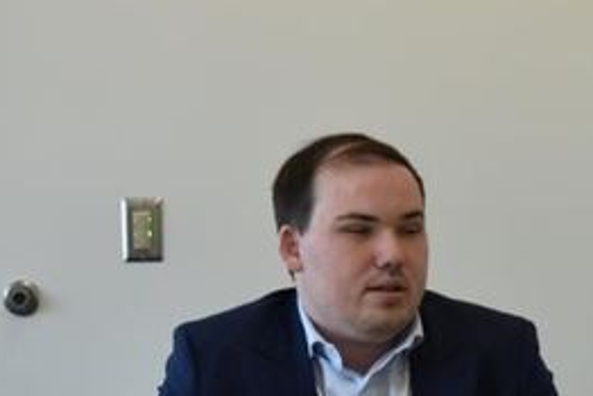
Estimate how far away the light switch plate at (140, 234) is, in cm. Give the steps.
Edge pixels: (142, 197), (143, 263)
Actual span: about 14.5 cm
Apparent span = sqrt((143 - 142)^2 + (263 - 197)^2) = 66 px
Focal length: about 1390 px
Distance = focal length * actual span / apparent span = 1390 * 14.5 / 66 = 305.4 cm
